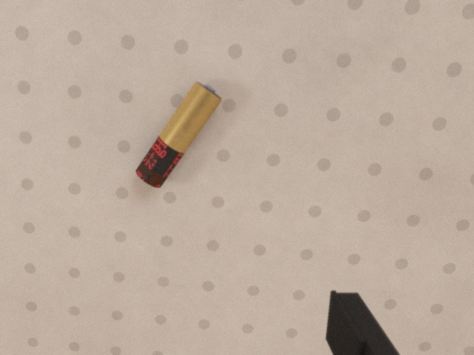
Distance the end effector must still advance to come level with the battery?

about 9.3 cm

Is the surface at (442,196) still farther away than 5 cm along the line the tool tip is pointing?

yes

Shift the hand to face the battery: how much over and up or down?

0.5 cm to the right, then 2.5 cm up

